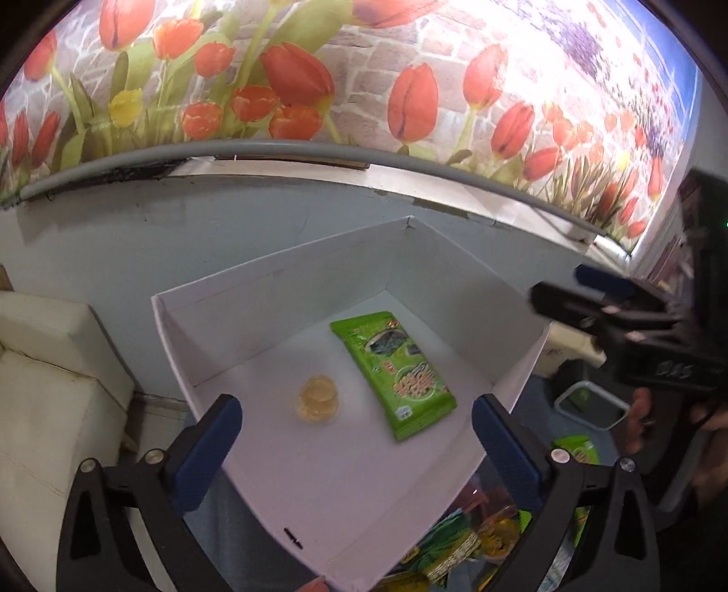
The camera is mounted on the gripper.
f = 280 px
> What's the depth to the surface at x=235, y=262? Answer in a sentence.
The surface at x=235, y=262 is at a depth of 38.6 centimeters.
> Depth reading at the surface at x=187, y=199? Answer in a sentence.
The camera sees the surface at x=187, y=199 at a depth of 30.4 centimeters.
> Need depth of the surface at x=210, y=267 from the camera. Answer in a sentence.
Along the camera's viewing axis, the surface at x=210, y=267 is 38.5 centimeters out.
